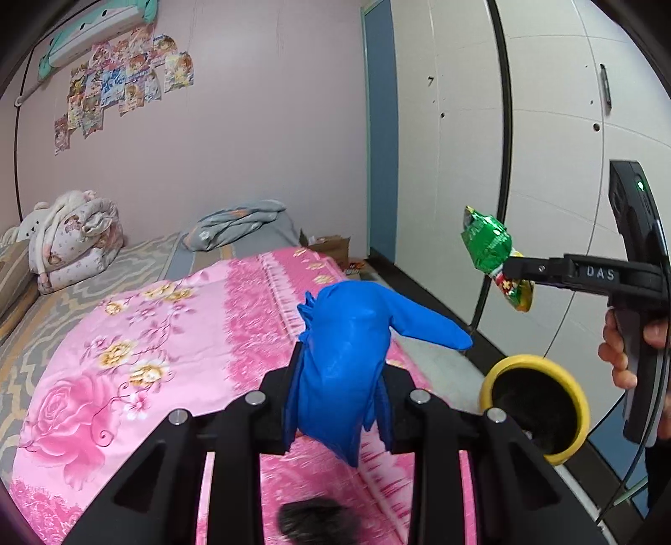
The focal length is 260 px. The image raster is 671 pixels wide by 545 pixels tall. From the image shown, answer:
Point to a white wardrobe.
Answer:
(545, 147)

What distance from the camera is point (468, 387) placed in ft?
3.29

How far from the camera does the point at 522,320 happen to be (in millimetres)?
788

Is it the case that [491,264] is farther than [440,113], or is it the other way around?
[440,113]

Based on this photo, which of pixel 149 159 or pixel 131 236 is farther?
pixel 131 236

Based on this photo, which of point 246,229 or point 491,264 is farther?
point 246,229

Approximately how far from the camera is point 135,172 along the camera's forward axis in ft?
3.91

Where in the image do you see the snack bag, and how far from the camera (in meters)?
[493, 252], 0.189 meters

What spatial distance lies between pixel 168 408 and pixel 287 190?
1547 millimetres

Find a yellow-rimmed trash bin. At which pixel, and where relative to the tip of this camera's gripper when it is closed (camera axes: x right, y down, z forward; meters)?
[533, 403], offset (0.478, 0.250, 0.306)

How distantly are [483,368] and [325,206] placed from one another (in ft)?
4.67

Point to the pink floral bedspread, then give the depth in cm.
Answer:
(168,336), 48.9 cm

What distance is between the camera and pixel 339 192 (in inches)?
68.74

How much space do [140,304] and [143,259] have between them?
2.195 feet

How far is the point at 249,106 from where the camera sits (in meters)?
1.27

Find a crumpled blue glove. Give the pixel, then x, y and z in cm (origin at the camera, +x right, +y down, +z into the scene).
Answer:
[348, 348], at (0.5, 2.4, 9.8)

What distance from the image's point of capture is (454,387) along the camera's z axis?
3.319ft

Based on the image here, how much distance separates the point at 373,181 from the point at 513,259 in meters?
1.70

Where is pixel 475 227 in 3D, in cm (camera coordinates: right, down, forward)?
(12.4, -5.1, 20.1)

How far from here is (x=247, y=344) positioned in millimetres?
471

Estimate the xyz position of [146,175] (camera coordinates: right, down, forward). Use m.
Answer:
(-1.238, -0.724, 1.233)

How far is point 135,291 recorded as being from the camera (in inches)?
27.14
